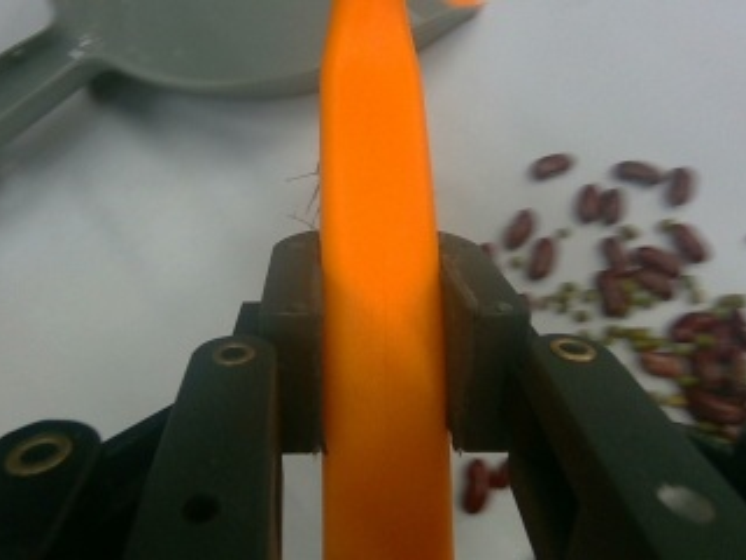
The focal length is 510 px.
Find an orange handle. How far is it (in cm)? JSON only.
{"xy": [385, 467], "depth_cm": 8.2}
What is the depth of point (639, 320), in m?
0.17
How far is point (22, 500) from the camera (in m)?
0.05
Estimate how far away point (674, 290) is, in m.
0.18
